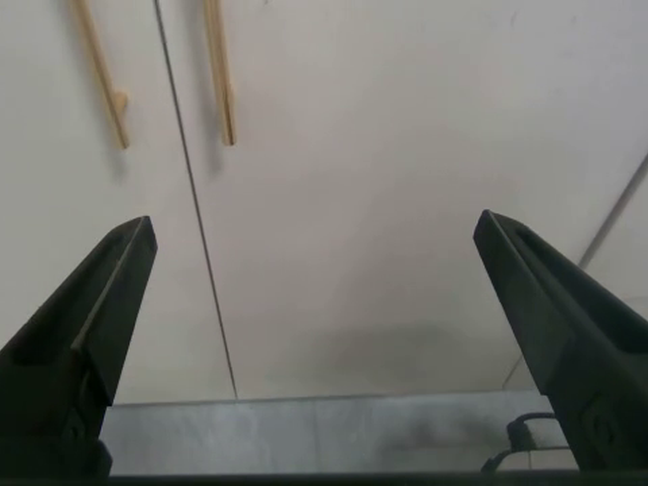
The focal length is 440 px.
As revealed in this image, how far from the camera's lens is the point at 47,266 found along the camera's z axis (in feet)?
1.36

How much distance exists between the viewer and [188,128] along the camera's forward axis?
322mm

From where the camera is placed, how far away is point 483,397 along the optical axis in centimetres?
81.0

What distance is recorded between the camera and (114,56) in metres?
0.28

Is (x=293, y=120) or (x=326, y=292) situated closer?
(x=293, y=120)

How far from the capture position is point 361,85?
0.31m

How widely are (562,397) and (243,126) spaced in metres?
0.28

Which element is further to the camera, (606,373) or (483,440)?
(483,440)

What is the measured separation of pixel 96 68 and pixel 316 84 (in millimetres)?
147

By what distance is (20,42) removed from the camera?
0.26 metres

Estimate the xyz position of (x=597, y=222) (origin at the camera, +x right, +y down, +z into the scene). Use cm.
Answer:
(26.5, -2.1, 44.7)

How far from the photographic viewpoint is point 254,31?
0.909 feet

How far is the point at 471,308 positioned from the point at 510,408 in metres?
0.37

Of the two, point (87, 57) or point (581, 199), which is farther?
point (581, 199)

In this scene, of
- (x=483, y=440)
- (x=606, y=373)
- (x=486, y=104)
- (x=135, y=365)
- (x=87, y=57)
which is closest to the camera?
(x=606, y=373)

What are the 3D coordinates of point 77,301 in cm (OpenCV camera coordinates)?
(-5.3, 1.3, 8.9)

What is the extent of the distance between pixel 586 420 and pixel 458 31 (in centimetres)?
27.2

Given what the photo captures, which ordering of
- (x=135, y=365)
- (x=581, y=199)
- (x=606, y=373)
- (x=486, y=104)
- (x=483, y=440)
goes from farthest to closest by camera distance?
(x=483, y=440) > (x=135, y=365) > (x=581, y=199) > (x=486, y=104) > (x=606, y=373)

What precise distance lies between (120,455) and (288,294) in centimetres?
49.6

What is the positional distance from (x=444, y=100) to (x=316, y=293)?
0.798ft

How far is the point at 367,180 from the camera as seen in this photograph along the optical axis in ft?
1.24

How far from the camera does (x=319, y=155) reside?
35.4 cm

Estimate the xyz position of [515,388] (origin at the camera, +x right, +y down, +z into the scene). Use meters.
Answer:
(0.298, 0.228, 0.707)
